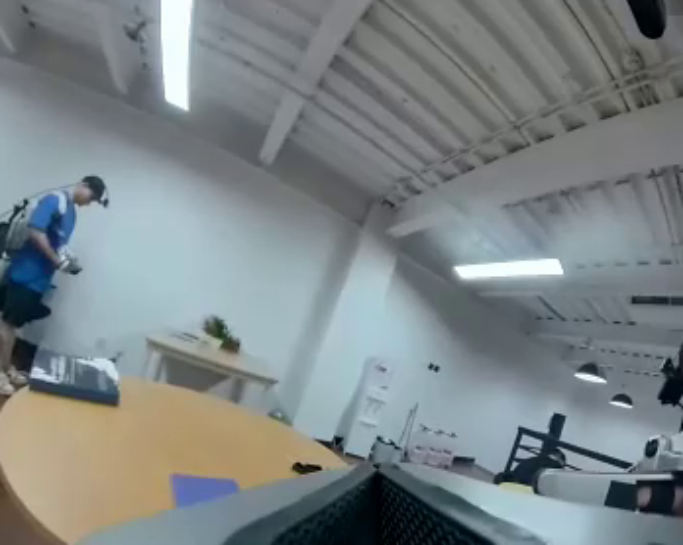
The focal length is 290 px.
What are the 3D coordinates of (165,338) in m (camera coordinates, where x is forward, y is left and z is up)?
(2.076, 1.346, -0.461)

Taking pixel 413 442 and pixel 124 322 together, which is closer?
pixel 124 322

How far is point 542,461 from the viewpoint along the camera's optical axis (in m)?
1.932

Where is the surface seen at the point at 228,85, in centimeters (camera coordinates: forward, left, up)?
(263.0, 109.2, 181.0)

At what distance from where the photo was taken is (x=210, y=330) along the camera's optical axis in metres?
2.549

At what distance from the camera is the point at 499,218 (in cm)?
292.1

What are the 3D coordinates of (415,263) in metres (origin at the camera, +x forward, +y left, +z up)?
(3.934, -0.989, 0.133)

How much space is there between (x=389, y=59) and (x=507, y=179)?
1200mm

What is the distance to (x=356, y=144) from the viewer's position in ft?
9.346

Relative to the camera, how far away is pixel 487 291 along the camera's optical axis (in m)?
4.065

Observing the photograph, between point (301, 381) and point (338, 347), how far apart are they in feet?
1.893

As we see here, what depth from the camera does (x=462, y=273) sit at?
3.089 metres

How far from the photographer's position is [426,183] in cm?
235.5

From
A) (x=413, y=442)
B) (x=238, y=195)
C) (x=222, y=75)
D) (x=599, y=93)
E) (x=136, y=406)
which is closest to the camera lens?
(x=136, y=406)

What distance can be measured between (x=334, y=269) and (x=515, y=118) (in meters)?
2.359

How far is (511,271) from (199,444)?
2.803 metres

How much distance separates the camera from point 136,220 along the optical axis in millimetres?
2669

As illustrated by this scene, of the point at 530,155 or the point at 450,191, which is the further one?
the point at 450,191

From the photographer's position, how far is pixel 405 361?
3.819 metres

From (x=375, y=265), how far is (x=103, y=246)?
2.847 m

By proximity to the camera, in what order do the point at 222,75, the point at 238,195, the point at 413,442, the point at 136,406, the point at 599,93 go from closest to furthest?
the point at 136,406 < the point at 599,93 < the point at 222,75 < the point at 238,195 < the point at 413,442

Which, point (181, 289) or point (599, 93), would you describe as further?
point (181, 289)

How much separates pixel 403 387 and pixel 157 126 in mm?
4267
